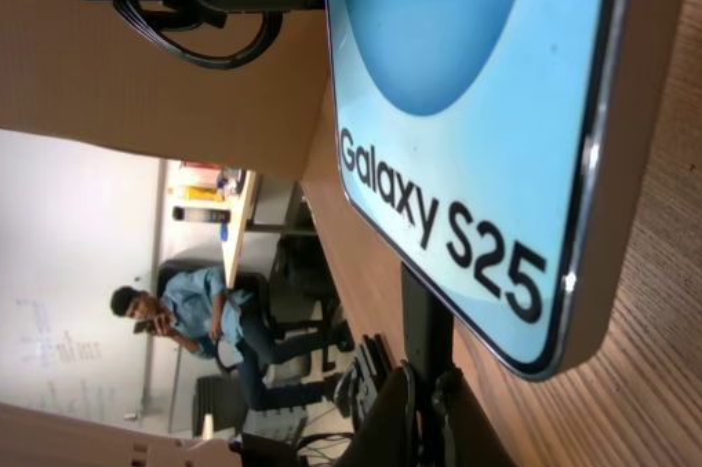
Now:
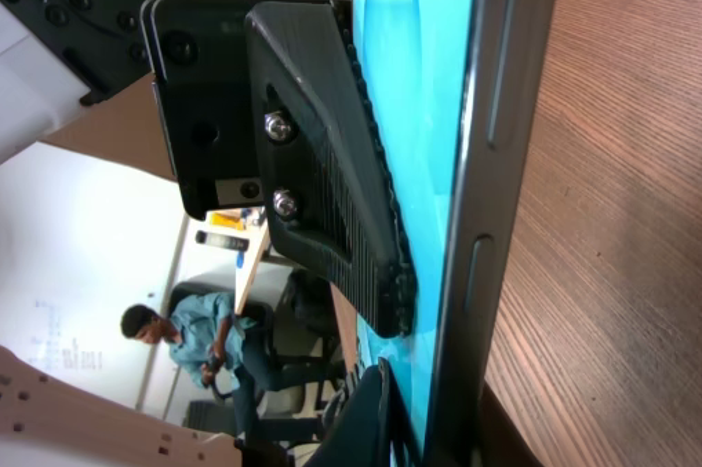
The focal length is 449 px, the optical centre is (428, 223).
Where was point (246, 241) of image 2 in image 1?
[227, 213]
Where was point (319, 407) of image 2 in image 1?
[326, 368]
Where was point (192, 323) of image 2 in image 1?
[185, 301]
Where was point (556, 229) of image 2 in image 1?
hidden
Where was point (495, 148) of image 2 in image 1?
moved
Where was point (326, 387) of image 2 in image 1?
[331, 351]
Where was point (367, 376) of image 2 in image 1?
on the gripper
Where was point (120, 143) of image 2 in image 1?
[50, 111]
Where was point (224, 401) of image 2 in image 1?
[229, 374]
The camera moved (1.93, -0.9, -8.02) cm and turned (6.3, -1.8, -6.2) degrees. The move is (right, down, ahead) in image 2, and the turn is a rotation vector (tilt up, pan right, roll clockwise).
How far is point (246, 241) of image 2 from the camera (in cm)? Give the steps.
In image 1: (227, 213)
Lens distortion: small
Corrected for the turn = (227, 213) rotated by (-6.3, 1.8, 6.2) degrees = (243, 242)
Disparity in x = 243 - 246 = -3 px, too small to triangulate
Estimated depth: about 222.6 cm
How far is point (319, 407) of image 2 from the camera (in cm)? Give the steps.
In image 1: (326, 368)
Lens distortion: small
Corrected for the turn = (326, 368) rotated by (-6.3, 1.8, 6.2) degrees = (319, 412)
Disparity in y = 412 - 407 = 5 px, too small to triangulate
Estimated depth: about 251.2 cm
